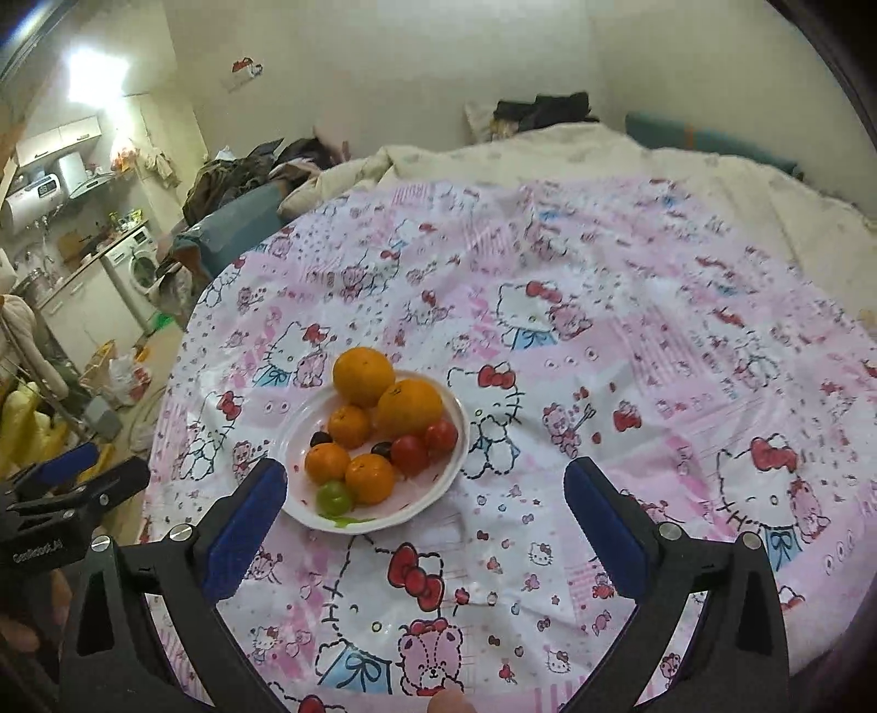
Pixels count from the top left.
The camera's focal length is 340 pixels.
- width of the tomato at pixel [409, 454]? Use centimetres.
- Something like 3.2 cm.
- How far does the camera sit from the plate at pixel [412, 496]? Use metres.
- 0.268 m, roughly.
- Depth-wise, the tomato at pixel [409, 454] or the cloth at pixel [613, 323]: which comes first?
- The tomato is in front.
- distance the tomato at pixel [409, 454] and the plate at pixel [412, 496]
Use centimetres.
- It comes to 3.6 cm.
